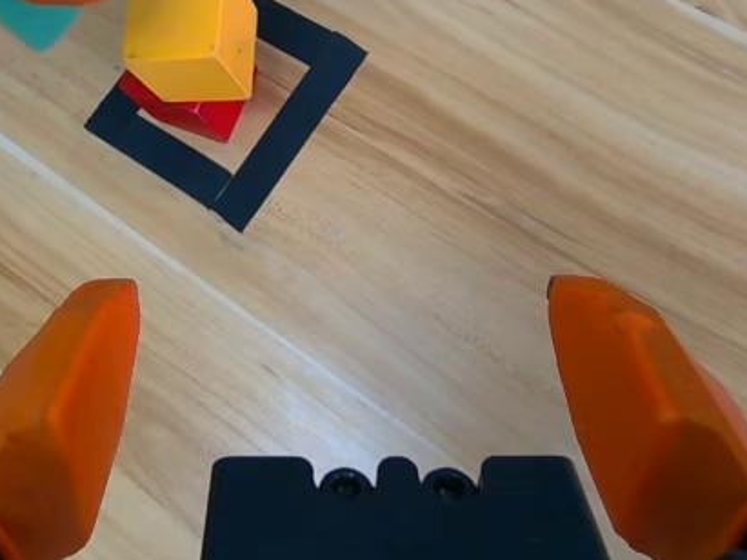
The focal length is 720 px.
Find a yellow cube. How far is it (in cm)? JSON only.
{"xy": [189, 42], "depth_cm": 26.0}
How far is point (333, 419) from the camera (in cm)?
30.4
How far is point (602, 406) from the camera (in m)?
0.12
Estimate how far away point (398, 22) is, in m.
0.33
